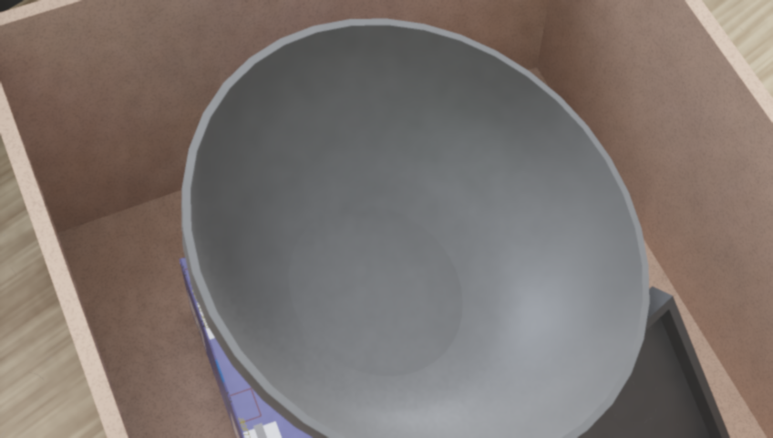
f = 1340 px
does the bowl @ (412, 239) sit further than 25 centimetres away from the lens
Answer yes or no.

yes

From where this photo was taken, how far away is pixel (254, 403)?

I'd say 60.9 centimetres.

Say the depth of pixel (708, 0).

Maybe 81.2 centimetres.

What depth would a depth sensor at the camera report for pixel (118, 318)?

Approximately 68.9 centimetres.

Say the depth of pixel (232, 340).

Close to 46.0 centimetres.

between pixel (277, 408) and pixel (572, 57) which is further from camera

Pixel (572, 57), by depth.

